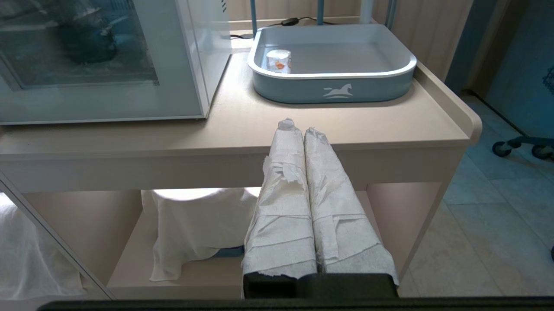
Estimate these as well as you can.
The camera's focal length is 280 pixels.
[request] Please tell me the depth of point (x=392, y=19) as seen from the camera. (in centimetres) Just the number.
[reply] 75.6
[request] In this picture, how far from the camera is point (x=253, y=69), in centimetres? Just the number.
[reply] 55.3
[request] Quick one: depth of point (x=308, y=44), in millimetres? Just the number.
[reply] 791
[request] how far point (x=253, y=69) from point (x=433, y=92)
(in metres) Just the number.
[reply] 0.351
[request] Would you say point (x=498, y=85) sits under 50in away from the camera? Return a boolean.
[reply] False
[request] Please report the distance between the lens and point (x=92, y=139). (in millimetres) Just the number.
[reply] 485
